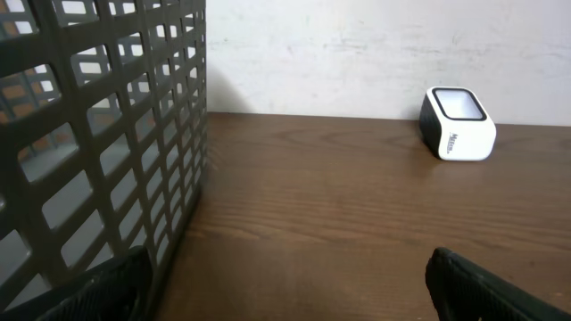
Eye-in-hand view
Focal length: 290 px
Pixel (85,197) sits 5.4 in from the camera.
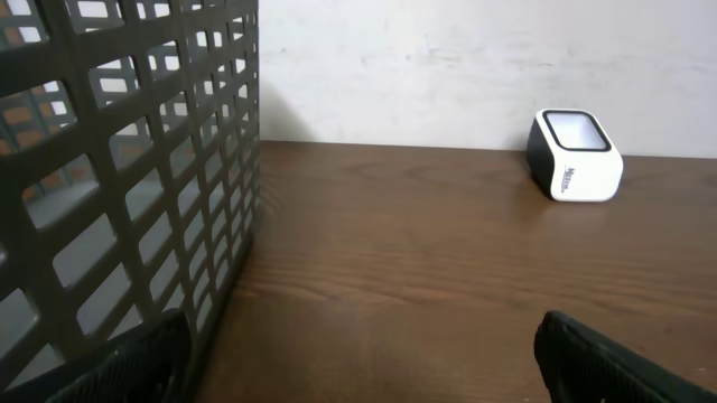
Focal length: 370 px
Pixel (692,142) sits 23.3 in from the camera.
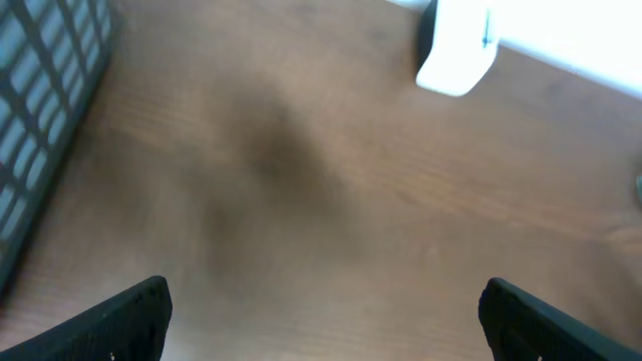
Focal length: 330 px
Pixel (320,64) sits 16.6 in from the camera.
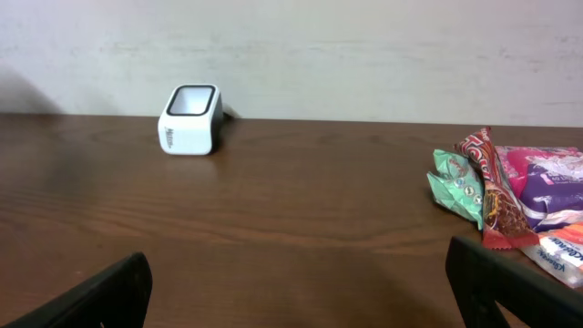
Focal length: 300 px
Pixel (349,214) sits 14.5 in from the camera.
